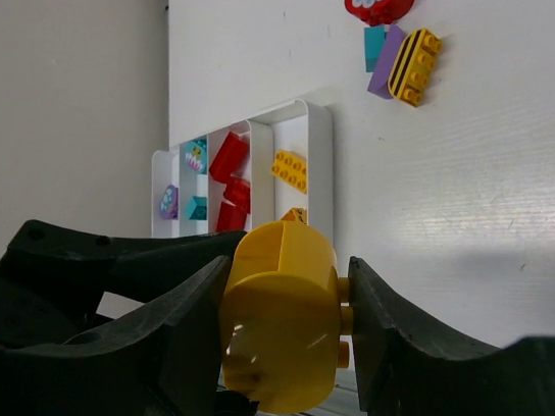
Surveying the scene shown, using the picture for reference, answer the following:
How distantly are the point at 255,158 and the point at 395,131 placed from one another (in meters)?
0.177

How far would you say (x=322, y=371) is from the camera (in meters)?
0.126

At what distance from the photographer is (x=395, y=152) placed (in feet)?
1.278

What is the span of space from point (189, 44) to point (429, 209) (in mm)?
522

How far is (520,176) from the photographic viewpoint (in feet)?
0.997

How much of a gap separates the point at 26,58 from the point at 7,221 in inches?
10.16

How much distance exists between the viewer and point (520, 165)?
30.5 centimetres

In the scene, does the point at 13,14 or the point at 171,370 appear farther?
the point at 13,14

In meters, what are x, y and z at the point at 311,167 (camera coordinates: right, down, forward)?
(0.036, -0.042, 0.419)

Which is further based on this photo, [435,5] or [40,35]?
[40,35]

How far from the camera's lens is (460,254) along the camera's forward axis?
335 mm

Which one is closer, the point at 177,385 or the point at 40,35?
the point at 177,385

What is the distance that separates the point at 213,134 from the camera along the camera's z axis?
22.31 inches

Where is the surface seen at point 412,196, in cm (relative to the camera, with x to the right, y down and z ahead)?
(12.8, -1.1, 37.2)

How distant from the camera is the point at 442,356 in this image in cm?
5.8

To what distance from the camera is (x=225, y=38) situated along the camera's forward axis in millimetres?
616

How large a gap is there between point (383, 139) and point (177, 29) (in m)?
0.503

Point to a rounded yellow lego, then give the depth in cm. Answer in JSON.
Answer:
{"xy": [279, 332], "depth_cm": 12.0}
